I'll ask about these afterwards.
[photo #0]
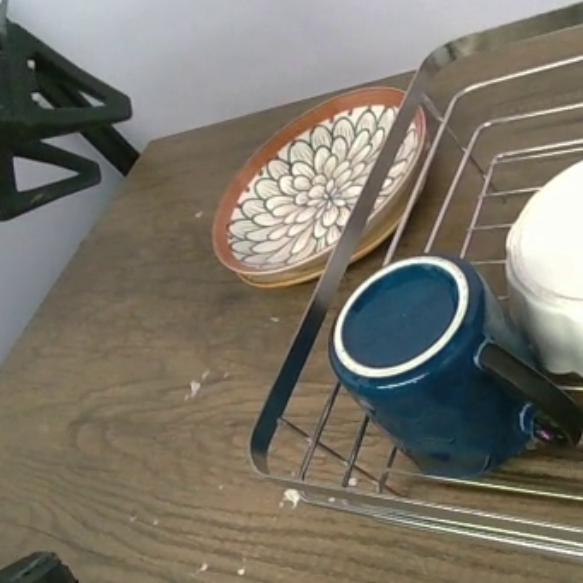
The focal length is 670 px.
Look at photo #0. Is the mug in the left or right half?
Right.
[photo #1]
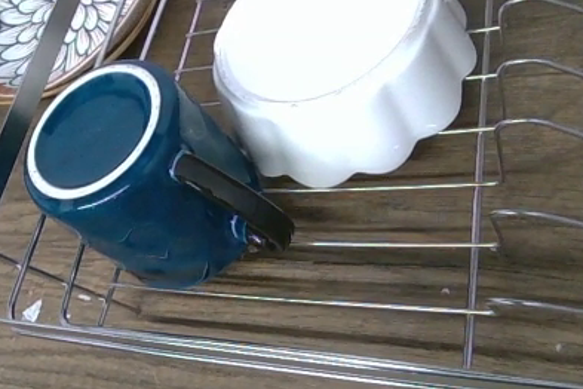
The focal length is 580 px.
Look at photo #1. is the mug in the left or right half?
Left.
